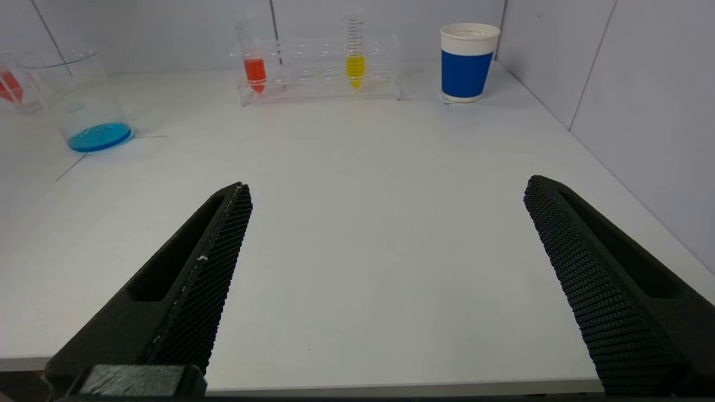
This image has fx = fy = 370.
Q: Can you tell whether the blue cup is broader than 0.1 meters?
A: nope
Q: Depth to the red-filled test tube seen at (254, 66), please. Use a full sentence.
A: The estimated depth of the red-filled test tube seen at (254, 66) from the camera is 0.516 meters.
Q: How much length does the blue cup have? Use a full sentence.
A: The object referred to as the blue cup is roughly 0.108 meters long.
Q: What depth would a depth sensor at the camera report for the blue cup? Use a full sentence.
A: From the lens, the blue cup is about 0.455 meters away.
